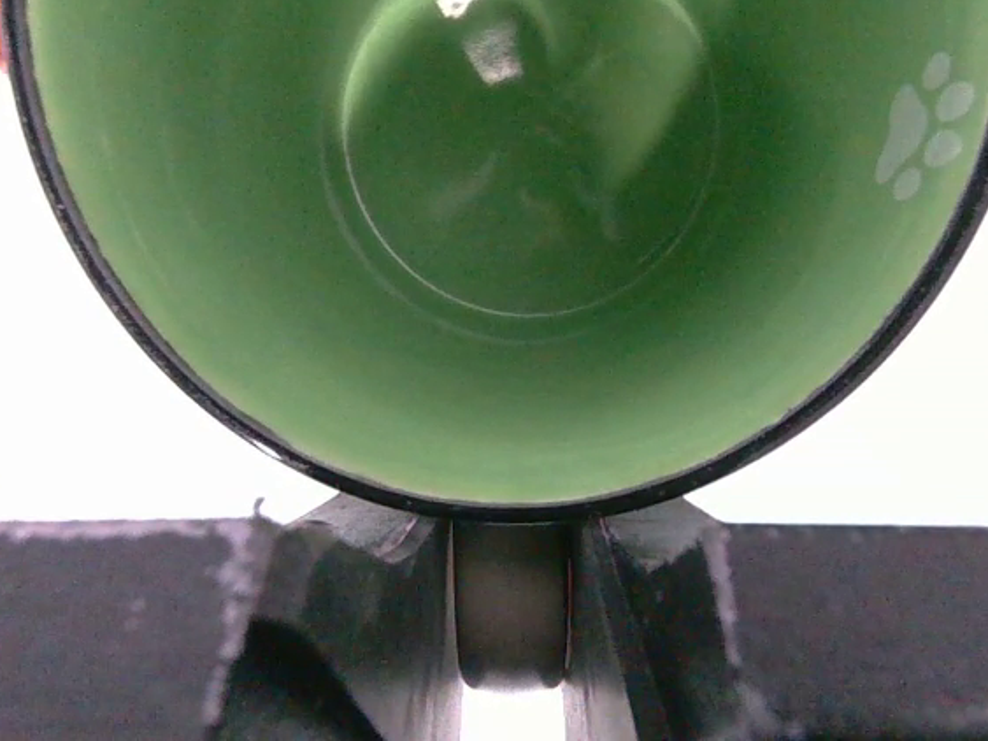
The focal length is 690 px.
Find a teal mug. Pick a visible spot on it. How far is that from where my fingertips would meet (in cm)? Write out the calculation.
Where the fingertips would meet: pixel (509, 401), depth ≈ 14.9 cm
Teal mug: pixel (516, 209), depth ≈ 13.6 cm
Forward = object depth − fingertip depth = 13.6 − 14.9 = -1.3 cm
Right of the fingertips ≈ 0.2 cm
Down from the fingertips ≈ -3.9 cm
Total distance = √(forward² + right² + down²) = √((-1.3)² + 0.2² + (-3.9)²) = 4.1 cm
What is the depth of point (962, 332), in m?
0.175
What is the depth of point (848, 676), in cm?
3.0
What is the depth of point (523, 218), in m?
0.136
